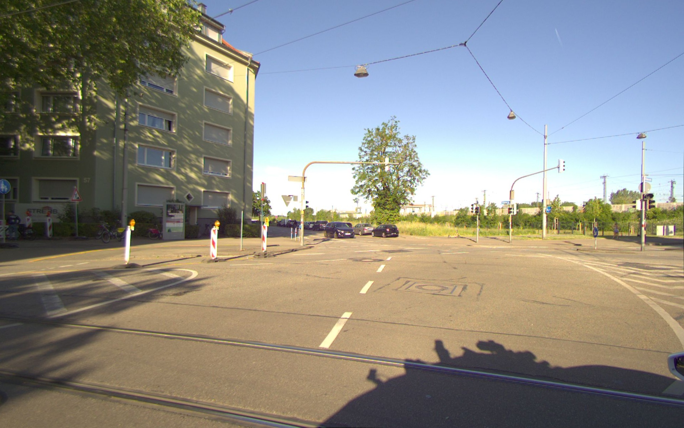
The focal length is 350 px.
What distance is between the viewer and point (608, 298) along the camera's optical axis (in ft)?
22.2

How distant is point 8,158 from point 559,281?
32214 mm

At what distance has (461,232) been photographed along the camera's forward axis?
123ft

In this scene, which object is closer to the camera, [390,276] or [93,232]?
[390,276]

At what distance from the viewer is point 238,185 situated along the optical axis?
112 ft

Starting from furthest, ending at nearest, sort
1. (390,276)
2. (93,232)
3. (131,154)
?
(131,154)
(93,232)
(390,276)

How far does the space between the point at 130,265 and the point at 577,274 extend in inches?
493

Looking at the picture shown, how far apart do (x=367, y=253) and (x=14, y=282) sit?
34.3 ft

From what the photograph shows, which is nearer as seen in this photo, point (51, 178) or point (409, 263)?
point (409, 263)

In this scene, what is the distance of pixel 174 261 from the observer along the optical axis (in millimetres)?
11576

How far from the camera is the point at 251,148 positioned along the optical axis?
116 ft

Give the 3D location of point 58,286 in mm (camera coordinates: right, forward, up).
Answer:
(-5751, 7065, -1355)

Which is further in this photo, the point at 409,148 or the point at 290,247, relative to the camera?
the point at 409,148

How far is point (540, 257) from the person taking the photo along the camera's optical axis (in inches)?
506

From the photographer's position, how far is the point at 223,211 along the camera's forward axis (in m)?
30.0

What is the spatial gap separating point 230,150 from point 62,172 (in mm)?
13024

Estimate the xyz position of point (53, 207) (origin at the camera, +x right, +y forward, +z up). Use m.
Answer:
(-18.97, 22.85, 0.56)

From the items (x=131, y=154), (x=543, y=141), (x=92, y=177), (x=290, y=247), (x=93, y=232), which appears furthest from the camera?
(x=543, y=141)

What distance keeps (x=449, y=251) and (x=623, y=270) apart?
19.9 ft

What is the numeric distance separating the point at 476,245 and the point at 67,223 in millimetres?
23396

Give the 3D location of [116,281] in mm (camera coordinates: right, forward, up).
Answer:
(-4987, 7678, -1361)

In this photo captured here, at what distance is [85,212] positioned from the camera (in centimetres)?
2375

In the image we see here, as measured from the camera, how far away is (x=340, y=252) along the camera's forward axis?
1468 centimetres
